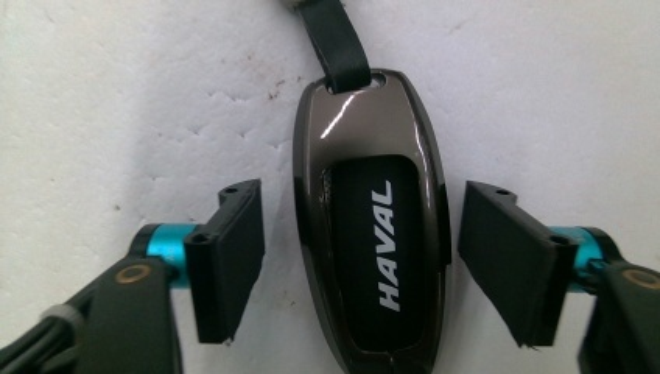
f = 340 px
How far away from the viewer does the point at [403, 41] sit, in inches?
approx. 4.1 inches
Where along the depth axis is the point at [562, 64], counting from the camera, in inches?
approx. 4.0 inches
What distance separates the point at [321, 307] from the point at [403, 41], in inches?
approx. 3.3 inches
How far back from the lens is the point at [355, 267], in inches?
approx. 3.8 inches
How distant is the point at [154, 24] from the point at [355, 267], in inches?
approx. 3.8 inches
